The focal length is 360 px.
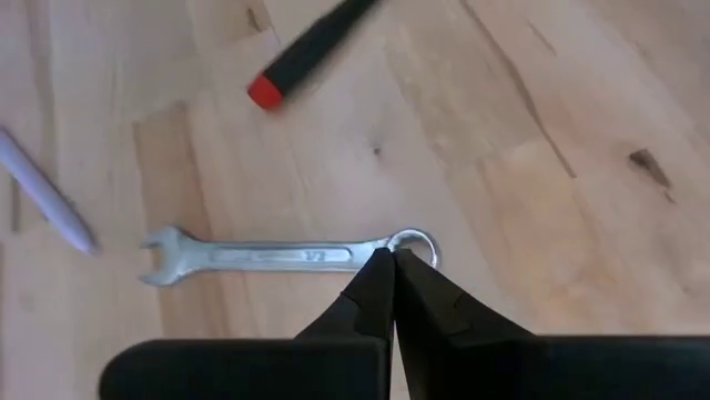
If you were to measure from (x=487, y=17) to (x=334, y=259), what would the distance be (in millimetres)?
131

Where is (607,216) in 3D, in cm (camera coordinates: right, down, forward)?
(9.1, 0.6, 13.1)

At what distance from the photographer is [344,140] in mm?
160

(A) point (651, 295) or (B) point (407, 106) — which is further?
(B) point (407, 106)

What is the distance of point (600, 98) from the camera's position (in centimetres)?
14.5

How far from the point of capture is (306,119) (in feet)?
0.548

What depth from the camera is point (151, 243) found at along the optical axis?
0.162 m

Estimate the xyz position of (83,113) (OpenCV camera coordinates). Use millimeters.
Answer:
(-152, -47, 194)

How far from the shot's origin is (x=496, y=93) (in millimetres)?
154

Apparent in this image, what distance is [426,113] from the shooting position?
15.7 centimetres

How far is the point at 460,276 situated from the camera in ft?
0.440

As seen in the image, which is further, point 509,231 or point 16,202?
point 16,202

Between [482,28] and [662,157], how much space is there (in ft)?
0.299

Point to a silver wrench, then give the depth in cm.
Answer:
(283, 255), 14.8 cm

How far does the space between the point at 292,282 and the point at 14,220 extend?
15.3 centimetres

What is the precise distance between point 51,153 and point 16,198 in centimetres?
2.8

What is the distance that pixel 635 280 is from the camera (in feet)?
0.404

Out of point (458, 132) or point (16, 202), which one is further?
point (16, 202)
